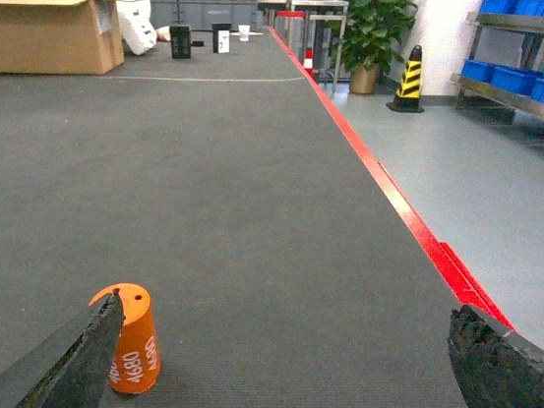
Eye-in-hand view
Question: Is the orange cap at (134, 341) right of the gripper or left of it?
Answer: left

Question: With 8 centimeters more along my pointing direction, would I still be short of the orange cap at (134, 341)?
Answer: yes

